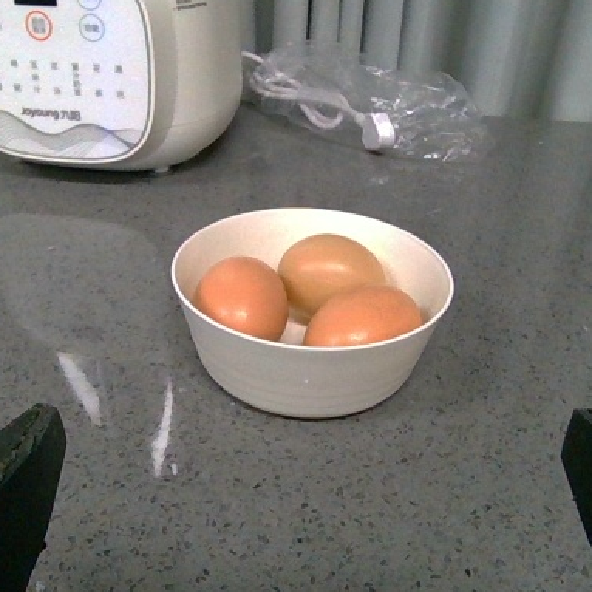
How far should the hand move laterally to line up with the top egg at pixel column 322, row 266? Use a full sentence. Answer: To line the gripper up with the top egg at pixel column 322, row 266, it needs to move 22 millimetres right.
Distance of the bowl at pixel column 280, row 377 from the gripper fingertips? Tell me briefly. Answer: Straight-line range from the fingertips to the bowl: 128 millimetres.
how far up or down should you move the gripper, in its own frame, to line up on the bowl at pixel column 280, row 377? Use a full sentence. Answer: The gripper's vertical error to the bowl at pixel column 280, row 377, expressed in its own frame, is 74 millimetres down.
